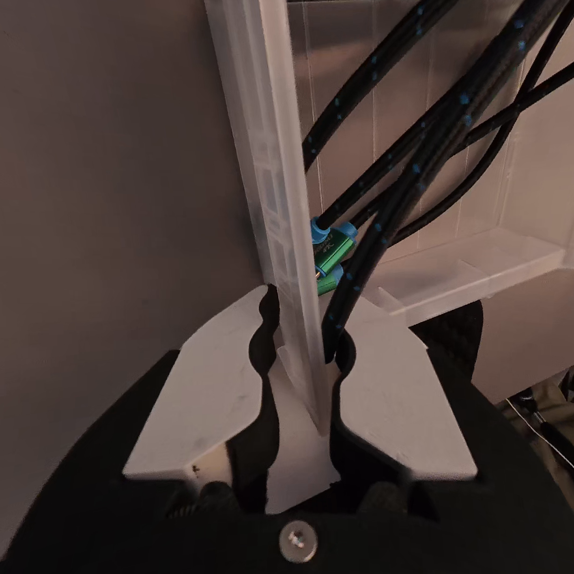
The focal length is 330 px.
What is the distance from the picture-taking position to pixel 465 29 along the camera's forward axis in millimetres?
177

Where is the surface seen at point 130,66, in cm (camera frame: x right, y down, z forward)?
(-5.9, -8.4, 13.8)

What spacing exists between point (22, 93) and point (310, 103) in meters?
0.113

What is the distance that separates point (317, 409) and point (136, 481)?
0.228 ft

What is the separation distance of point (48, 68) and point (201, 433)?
0.142 m

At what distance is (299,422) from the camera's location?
250 millimetres

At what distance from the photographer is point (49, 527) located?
0.055m

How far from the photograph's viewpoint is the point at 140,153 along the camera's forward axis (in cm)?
15.0

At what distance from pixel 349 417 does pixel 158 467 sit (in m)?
0.041

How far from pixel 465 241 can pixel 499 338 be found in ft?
0.449

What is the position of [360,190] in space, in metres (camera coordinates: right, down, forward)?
(0.032, -0.040, 0.141)

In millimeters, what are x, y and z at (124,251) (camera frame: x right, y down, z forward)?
(-75, -16, 162)

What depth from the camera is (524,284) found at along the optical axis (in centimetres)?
28.5

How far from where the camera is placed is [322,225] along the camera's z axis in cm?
15.4

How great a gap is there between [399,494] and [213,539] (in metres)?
0.032

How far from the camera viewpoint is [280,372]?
22.4 centimetres

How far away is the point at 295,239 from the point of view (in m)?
0.088

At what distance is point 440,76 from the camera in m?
0.182
